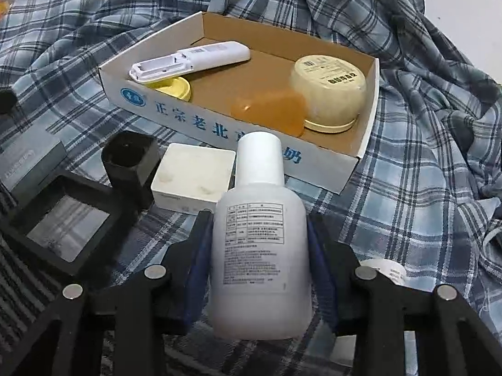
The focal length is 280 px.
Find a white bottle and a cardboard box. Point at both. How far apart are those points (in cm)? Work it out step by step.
White bottle: pixel (259, 244), depth ≈ 9.1 cm
Cardboard box: pixel (183, 110), depth ≈ 21.0 cm
Difference across the image ≈ 8.2 cm
Depth difference = 21.0 − 9.1 = 11.9 cm
Distance = √(difference across the image² + depth difference²) = √(8.2² + 11.9²) = 14.5 cm
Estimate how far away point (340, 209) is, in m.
0.194
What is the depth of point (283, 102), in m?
0.216
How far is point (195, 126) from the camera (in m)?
0.218
